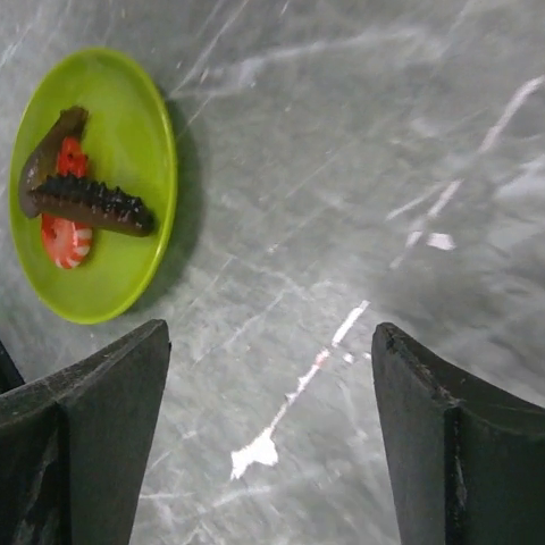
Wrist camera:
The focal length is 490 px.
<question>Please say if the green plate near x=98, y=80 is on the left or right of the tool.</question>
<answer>Left.</answer>
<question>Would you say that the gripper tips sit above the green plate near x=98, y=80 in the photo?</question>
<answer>No.</answer>
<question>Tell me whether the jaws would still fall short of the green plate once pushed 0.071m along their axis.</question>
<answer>Yes.</answer>
